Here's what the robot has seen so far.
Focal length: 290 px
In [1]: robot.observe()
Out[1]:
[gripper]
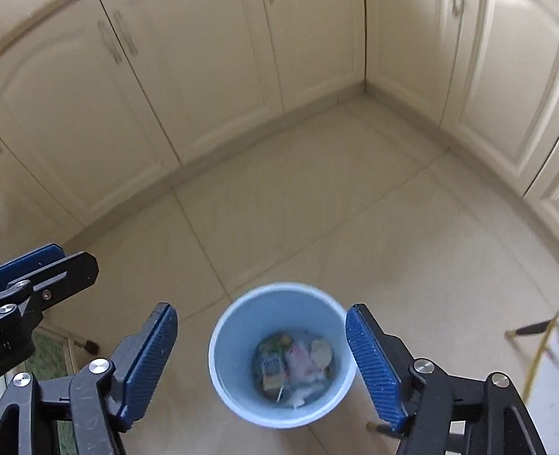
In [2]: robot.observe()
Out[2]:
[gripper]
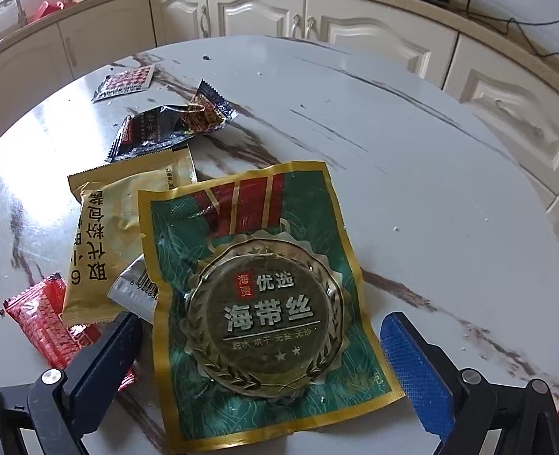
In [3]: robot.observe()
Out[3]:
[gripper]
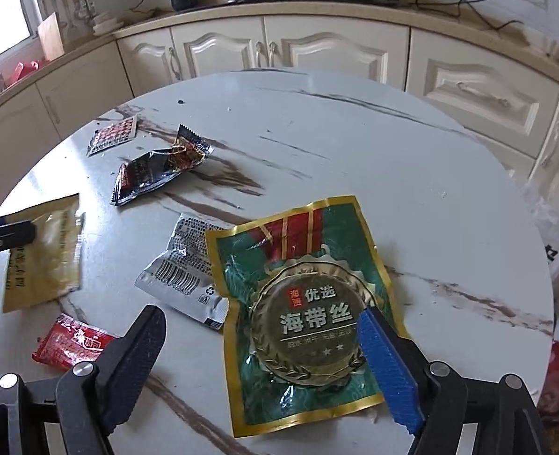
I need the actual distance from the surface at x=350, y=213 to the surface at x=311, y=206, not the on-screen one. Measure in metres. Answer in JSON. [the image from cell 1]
{"result_m": 0.114}
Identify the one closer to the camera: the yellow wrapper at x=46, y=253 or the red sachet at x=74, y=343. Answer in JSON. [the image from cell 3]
{"result": "red sachet"}
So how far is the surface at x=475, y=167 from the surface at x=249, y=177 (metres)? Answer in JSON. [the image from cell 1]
{"result_m": 0.799}
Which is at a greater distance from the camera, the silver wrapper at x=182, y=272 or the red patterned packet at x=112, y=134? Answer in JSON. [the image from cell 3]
{"result": "red patterned packet"}
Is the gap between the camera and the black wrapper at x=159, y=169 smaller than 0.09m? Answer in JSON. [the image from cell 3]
{"result": false}
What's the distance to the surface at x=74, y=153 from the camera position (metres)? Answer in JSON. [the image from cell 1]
{"result_m": 0.660}
